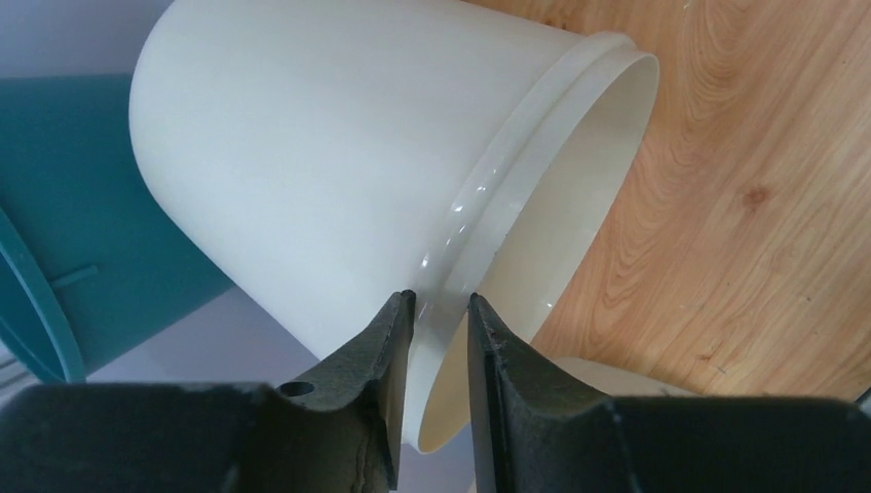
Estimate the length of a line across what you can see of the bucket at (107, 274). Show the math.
Actual size ~ 21.5 cm
Edge pixels: (115, 76), (115, 356)
Apparent size = 356 - 76 = 280 px
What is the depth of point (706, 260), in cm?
31.1
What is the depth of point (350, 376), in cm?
8.0
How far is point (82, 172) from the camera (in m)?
0.284
